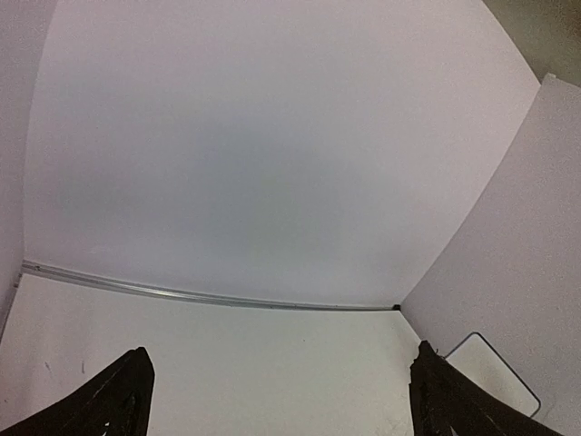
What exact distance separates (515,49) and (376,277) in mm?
783

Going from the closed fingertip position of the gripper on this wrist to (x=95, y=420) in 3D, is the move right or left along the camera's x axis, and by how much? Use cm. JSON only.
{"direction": "left", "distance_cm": 5.0}

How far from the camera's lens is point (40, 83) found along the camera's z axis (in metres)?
0.363

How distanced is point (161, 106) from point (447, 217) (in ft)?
2.699

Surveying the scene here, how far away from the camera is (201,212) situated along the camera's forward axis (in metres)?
0.592

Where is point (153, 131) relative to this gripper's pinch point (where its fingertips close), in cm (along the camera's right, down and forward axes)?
(-21.7, -18.8, 38.5)

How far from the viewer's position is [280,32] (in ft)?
1.471

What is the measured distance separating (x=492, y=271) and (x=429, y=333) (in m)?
0.299

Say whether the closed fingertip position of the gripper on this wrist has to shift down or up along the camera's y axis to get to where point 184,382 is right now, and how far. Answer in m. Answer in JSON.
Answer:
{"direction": "down", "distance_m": 0.249}

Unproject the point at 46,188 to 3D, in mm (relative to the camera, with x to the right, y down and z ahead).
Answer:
(-438, -44, 458)

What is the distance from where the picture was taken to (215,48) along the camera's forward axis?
1.429 ft

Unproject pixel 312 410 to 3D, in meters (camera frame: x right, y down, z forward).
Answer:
(0.059, 0.393, 0.527)

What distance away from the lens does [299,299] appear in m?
0.829

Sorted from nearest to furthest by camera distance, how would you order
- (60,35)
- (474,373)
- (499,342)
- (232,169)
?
(60,35), (232,169), (474,373), (499,342)

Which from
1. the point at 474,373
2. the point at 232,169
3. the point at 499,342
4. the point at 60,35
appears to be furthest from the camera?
the point at 499,342

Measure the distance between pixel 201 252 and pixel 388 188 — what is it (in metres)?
0.452

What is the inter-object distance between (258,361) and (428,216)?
1.962 ft

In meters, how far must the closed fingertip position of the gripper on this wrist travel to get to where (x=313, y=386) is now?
0.589

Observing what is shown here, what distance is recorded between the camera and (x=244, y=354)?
591mm

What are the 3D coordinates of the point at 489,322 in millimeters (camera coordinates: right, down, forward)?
(617, 329, 739)

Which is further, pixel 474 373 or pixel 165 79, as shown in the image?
pixel 474 373

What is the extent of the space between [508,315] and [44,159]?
1.172m

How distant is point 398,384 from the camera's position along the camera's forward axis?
67.9cm

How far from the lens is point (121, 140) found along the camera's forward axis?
466 mm

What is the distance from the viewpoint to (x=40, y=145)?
1.363 ft

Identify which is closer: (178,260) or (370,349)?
(178,260)
